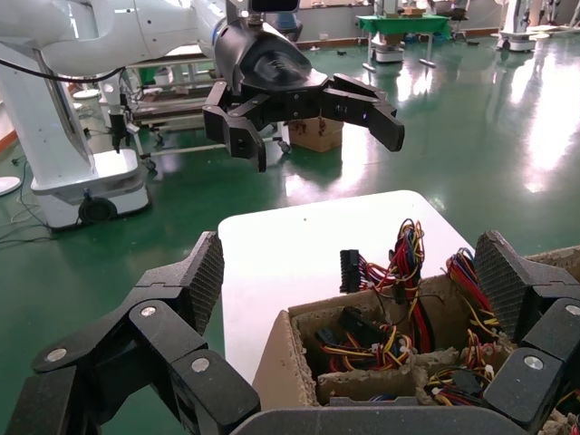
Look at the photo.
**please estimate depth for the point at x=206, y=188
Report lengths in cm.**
approximately 268.6 cm

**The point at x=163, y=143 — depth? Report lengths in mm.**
approximately 3356 mm

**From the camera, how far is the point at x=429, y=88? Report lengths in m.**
approximately 4.413 m

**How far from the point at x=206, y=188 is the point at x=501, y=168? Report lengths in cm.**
approximately 207.5 cm

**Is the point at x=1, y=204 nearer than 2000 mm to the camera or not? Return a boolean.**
false

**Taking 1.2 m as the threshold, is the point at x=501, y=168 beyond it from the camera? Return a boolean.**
true

